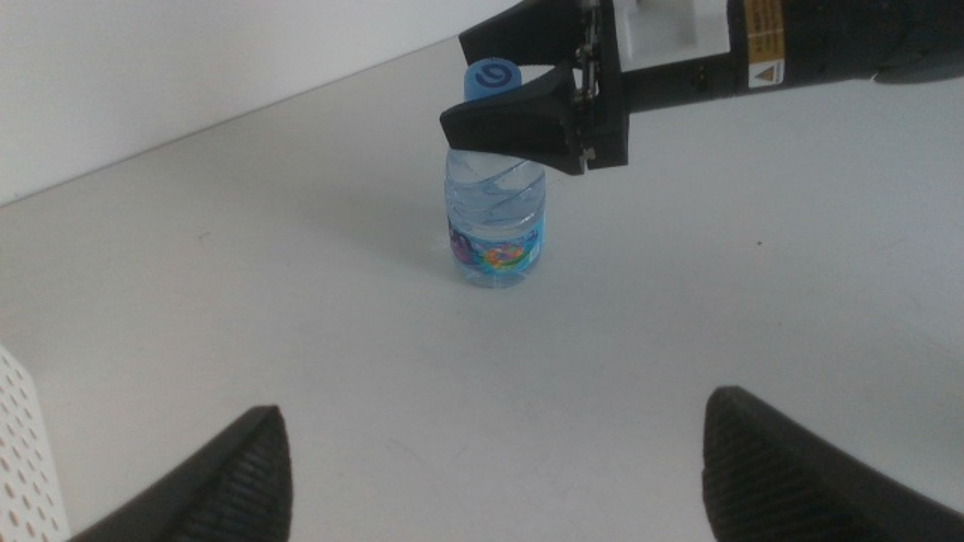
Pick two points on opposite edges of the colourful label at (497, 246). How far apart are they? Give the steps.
Actual size ≈ 6.1 cm
Edge pixels: (451, 248), (541, 246)
Size in pixels = sqrt((541 - 451)^2 + (248 - 246)^2) = 90 px
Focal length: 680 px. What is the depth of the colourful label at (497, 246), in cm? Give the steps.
Distance = focal length * actual size / size in pixels = 680 * 6.1 / 90 = 46.1 cm
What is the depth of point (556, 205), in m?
0.529
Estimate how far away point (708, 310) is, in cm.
46.2
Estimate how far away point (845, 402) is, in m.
0.417
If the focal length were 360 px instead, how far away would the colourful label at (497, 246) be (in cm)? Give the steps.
Distance = focal length * actual size / size in pixels = 360 * 6.1 / 90 = 24.4 cm
